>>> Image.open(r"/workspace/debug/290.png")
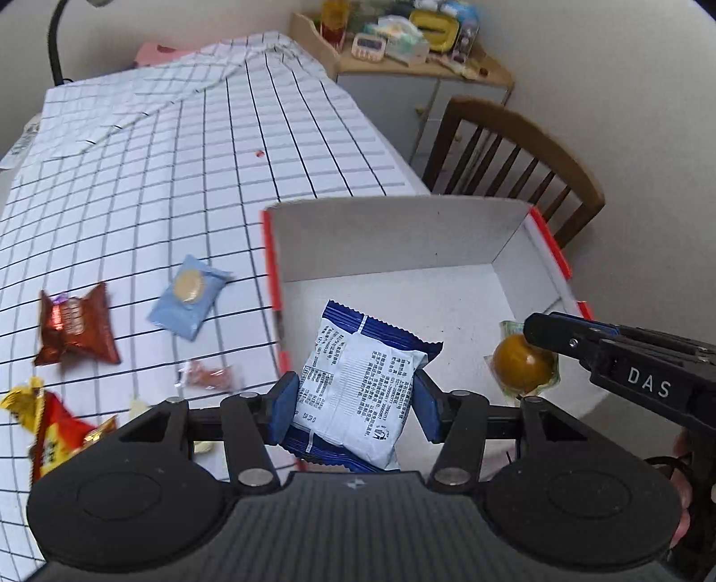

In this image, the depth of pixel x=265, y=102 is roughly 21.1 in.
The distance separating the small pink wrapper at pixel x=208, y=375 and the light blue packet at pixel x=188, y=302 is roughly 3.0 in.
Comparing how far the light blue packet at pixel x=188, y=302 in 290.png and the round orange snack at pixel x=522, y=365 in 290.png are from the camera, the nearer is the round orange snack.
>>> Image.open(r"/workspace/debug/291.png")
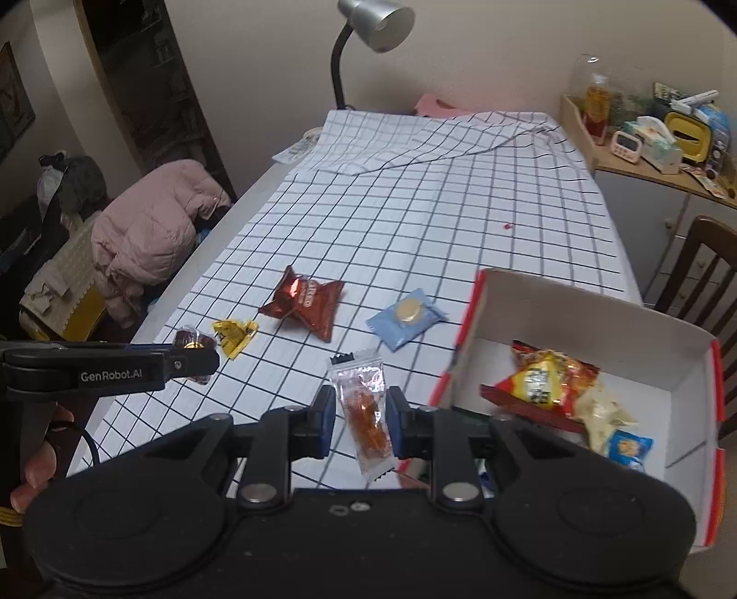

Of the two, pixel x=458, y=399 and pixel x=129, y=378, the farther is pixel x=458, y=399.
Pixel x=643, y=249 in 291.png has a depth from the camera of 26.5 in.
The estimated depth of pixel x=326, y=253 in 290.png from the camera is 12.7 in.
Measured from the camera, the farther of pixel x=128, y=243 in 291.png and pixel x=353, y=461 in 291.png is pixel x=128, y=243 in 291.png.
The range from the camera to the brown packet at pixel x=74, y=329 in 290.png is 9.2 in.
